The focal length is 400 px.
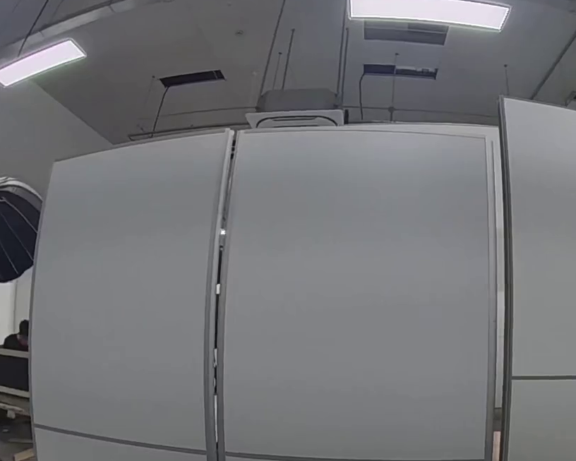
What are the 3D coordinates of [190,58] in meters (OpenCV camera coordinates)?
(-1.779, -2.969, 6.620)

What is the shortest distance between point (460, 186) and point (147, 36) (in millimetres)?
6279

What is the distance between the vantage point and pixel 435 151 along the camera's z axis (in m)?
1.406

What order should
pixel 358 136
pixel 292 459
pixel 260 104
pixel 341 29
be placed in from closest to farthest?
pixel 292 459 → pixel 358 136 → pixel 260 104 → pixel 341 29

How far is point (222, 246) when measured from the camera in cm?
149.5

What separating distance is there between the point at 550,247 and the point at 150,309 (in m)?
1.488

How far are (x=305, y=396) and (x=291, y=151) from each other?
0.891m

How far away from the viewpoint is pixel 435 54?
5.875 m

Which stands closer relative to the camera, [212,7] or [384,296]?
[384,296]

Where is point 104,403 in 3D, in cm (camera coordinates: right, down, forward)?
(-77.0, 62.3, 142.3)

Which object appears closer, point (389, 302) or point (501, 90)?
point (389, 302)

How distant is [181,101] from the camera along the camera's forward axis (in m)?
7.916

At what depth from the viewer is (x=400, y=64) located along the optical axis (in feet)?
20.732

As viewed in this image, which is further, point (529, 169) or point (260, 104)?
point (260, 104)

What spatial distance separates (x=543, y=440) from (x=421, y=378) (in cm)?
49.9

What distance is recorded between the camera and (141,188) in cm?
162.8

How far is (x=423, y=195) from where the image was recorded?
136.8 cm

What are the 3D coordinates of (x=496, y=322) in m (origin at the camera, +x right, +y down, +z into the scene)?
(0.699, 0.296, 1.194)

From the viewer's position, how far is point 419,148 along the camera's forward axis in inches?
56.00

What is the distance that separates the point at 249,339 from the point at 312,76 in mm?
6407

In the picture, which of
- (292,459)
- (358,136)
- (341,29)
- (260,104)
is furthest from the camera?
(341,29)

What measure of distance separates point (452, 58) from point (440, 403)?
6.211 metres

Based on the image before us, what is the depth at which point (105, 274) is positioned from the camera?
61.61 inches
